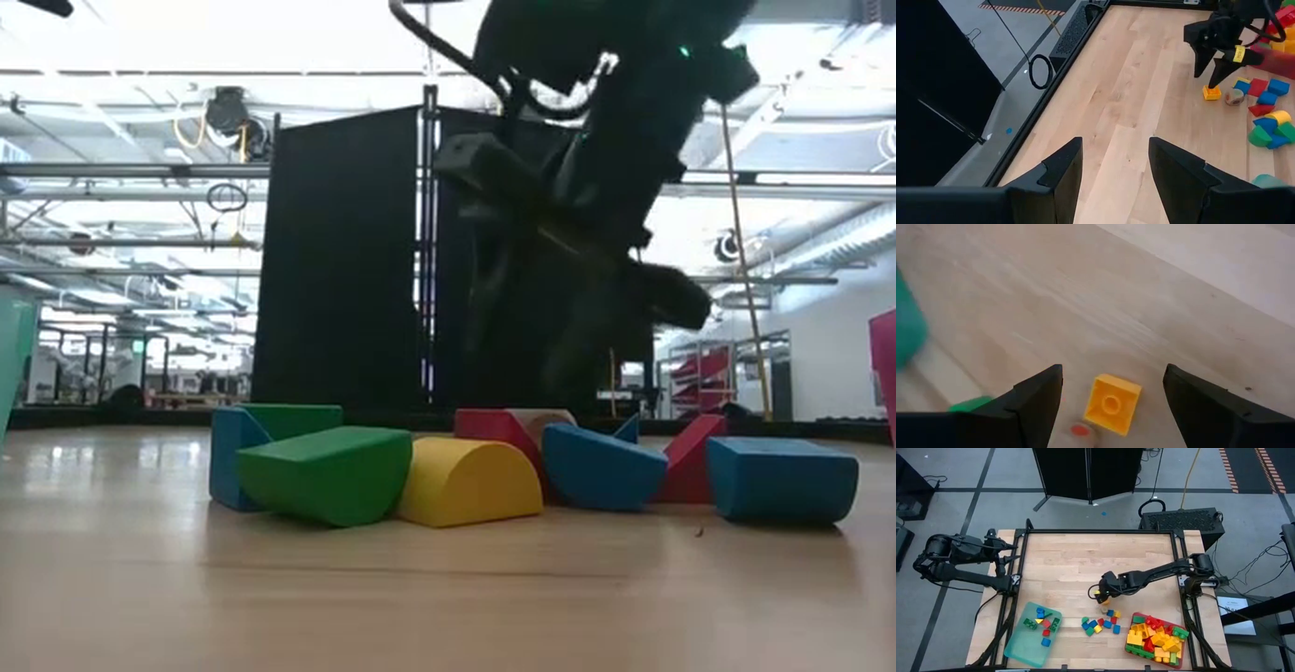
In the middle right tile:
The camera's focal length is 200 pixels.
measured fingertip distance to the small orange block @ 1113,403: 44 mm
